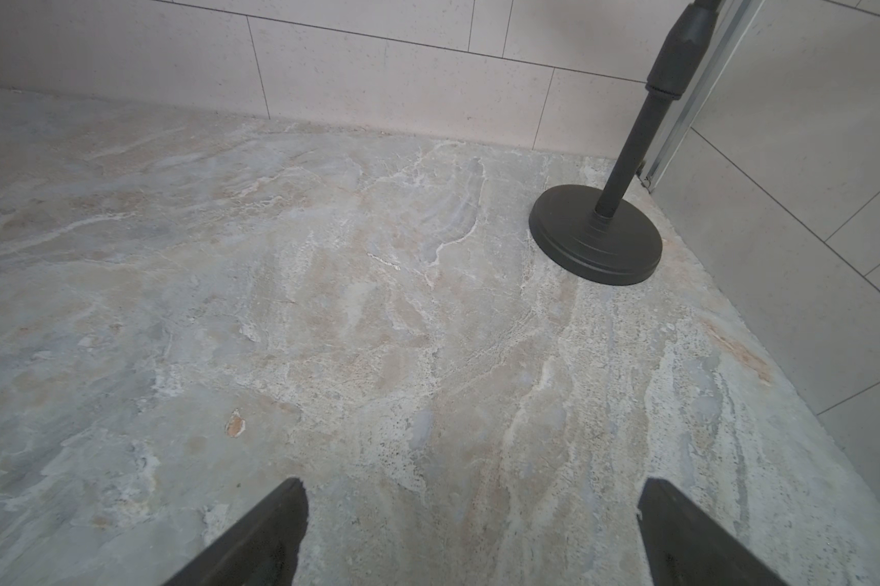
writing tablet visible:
No.
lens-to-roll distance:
No roll visible.
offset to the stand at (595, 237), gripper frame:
9.6 centimeters right, 0.1 centimeters up, 20.4 centimeters forward.
